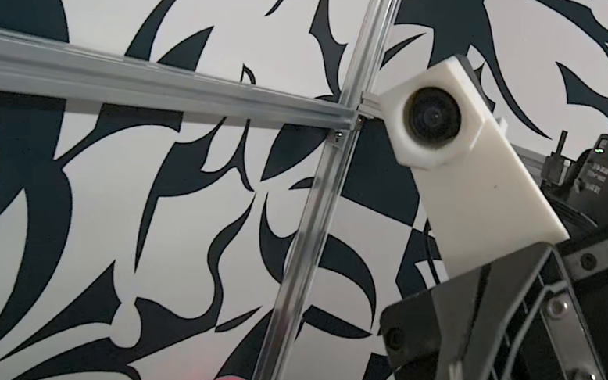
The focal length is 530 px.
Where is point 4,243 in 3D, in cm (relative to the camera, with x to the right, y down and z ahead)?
(-20.5, 3.2, 46.1)

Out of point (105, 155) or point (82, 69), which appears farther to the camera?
point (105, 155)

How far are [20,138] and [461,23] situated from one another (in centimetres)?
56.7

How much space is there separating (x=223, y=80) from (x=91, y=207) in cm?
15.4

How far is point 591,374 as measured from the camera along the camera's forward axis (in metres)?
0.15

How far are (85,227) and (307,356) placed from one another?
475 mm

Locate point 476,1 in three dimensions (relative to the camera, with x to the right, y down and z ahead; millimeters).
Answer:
(259, -267, 738)

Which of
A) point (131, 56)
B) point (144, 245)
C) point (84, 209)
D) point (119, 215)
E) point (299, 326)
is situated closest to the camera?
point (131, 56)

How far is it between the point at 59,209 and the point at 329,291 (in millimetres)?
470

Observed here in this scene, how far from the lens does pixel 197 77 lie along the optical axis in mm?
507

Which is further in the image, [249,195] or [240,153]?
[249,195]

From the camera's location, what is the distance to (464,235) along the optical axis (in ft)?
0.61

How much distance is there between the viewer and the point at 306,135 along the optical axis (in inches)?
30.55

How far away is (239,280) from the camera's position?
768mm

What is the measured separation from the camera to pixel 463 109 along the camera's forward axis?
18.0 cm

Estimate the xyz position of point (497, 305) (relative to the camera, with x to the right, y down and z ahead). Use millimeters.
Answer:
(57, 32, 149)

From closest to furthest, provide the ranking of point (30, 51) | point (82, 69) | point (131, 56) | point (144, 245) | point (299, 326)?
point (30, 51), point (82, 69), point (131, 56), point (144, 245), point (299, 326)

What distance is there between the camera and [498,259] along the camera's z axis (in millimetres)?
174

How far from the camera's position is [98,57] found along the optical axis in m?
0.42

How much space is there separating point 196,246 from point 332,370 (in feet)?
1.12

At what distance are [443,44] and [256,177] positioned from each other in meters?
0.33

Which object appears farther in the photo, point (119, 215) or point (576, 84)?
point (576, 84)

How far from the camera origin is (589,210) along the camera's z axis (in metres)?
0.23
